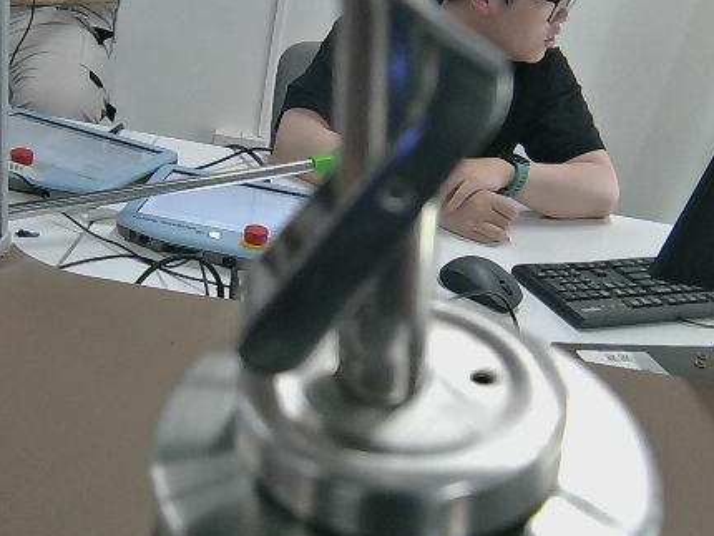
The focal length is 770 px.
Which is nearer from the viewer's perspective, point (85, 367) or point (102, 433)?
point (102, 433)

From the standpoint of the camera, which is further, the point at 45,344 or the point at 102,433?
the point at 45,344

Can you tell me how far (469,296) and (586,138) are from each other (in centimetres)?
49.0

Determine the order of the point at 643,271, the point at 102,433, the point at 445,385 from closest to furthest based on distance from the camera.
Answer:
the point at 445,385 → the point at 102,433 → the point at 643,271

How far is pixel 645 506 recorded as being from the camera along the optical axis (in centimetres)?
14.9

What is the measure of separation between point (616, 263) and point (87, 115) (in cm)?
91.0

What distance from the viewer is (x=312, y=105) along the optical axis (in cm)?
119.1

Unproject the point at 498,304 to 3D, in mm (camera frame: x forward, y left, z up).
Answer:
(930, -168, -43)

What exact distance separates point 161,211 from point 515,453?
0.849 metres

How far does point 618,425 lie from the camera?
165 millimetres

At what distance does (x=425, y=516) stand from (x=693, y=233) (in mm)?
676

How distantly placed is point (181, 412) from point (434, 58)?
0.091 meters

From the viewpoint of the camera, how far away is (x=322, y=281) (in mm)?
142

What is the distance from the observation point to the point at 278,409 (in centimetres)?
15.0

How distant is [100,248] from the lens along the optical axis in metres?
0.884

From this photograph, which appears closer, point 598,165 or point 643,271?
point 643,271

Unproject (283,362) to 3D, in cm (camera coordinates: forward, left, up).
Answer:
(15.0, 1.5, -1.9)

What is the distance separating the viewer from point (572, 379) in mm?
172

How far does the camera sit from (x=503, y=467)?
0.139 meters

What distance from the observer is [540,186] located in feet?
4.044

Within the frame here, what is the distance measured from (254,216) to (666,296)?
0.545m

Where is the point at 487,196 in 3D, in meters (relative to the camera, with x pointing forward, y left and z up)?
(1.121, -0.186, 0.103)

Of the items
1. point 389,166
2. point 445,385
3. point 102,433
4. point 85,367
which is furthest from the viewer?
point 85,367
